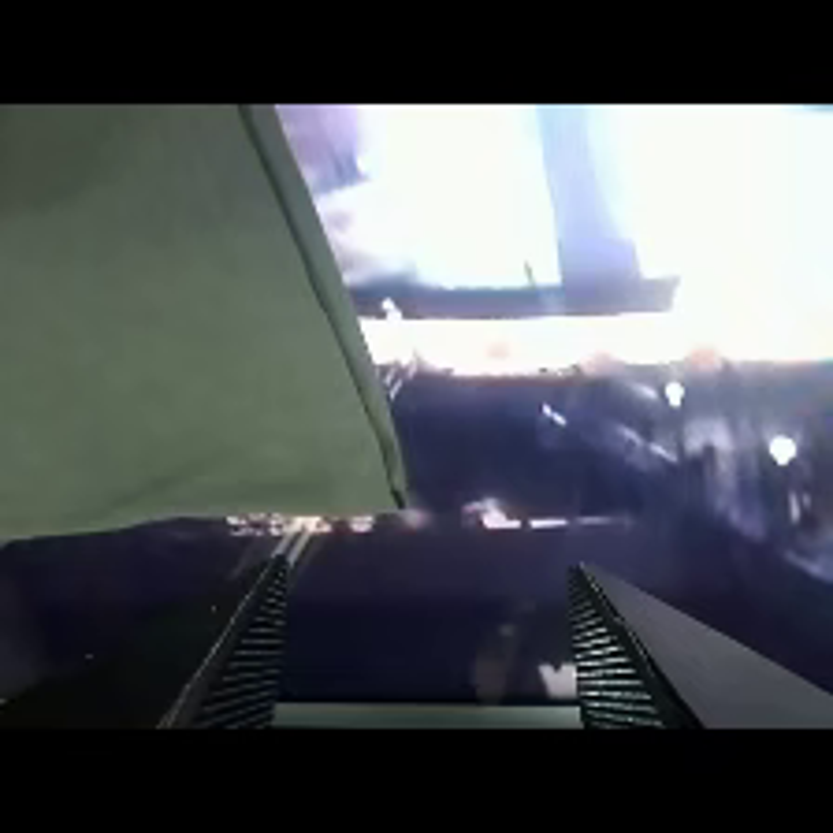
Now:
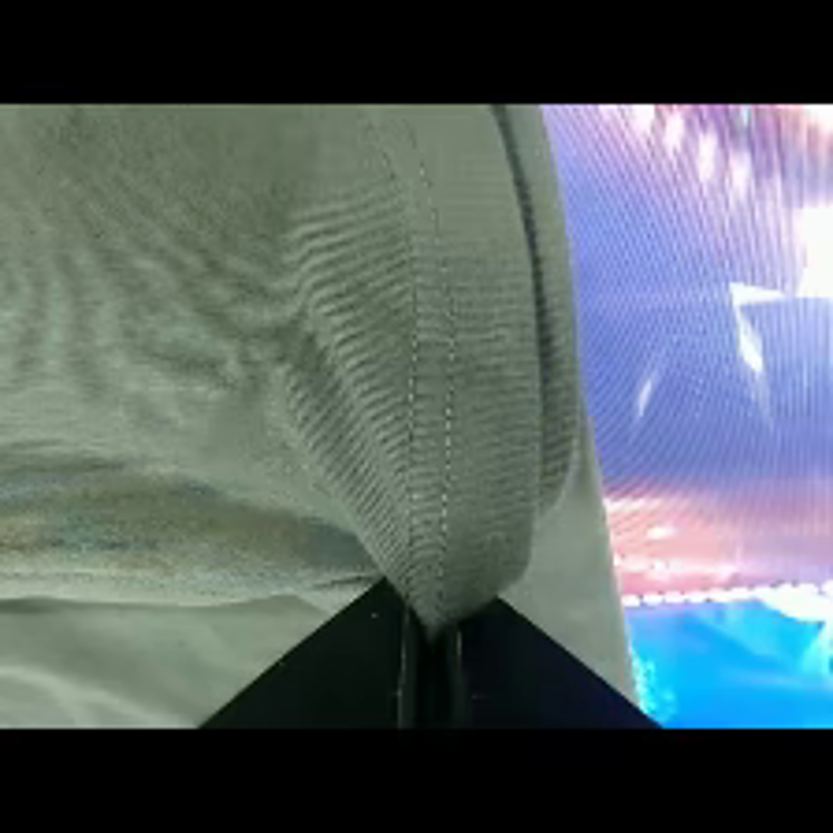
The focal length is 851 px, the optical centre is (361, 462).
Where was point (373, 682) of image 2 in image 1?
on the gripper
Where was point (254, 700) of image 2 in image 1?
on the gripper
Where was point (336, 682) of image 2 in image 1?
on the gripper
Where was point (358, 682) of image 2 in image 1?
on the gripper
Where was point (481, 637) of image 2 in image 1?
on the gripper
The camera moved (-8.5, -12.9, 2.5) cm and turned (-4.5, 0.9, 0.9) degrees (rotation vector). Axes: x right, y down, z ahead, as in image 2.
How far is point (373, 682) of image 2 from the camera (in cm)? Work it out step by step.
In image 1: it moves with the camera, so can't triangulate
Depth: about 11.4 cm
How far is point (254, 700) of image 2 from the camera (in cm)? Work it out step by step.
In image 1: it moves with the camera, so can't triangulate
Depth: about 10.6 cm
